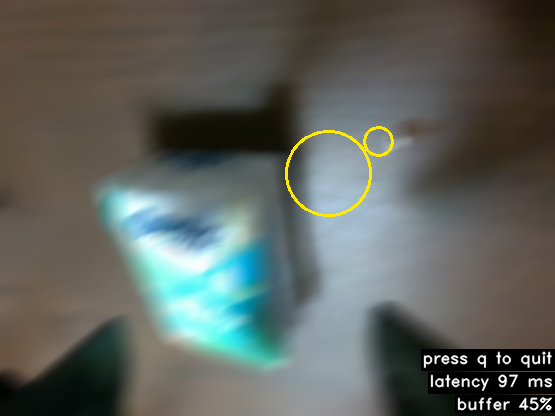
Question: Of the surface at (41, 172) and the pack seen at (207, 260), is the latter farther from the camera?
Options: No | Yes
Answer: No

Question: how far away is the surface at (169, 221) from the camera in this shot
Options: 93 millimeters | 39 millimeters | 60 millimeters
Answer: 93 millimeters

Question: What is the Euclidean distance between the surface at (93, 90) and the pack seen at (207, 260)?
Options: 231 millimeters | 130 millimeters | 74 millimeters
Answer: 74 millimeters

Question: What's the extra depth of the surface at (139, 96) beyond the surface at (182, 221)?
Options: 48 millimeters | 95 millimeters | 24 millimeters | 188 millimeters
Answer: 24 millimeters

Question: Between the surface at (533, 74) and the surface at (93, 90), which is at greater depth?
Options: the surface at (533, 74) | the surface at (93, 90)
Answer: the surface at (93, 90)

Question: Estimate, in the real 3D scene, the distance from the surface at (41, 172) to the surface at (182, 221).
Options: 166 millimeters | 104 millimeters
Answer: 104 millimeters

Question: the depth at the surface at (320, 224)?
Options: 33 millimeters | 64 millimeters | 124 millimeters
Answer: 124 millimeters

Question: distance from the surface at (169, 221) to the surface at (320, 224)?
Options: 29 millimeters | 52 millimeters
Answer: 52 millimeters

